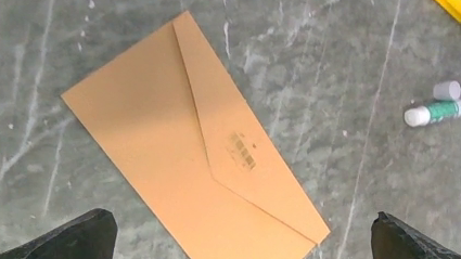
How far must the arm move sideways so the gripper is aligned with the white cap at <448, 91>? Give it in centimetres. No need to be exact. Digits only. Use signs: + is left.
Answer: -20
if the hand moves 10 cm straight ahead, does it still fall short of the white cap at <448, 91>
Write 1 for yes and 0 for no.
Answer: 1
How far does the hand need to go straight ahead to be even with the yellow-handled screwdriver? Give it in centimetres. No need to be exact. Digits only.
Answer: 36
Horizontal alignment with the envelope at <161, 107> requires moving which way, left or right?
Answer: left
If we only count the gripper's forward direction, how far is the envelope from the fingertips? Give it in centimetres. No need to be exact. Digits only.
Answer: 16
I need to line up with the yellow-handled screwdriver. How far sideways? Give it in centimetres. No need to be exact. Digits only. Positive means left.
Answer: -20
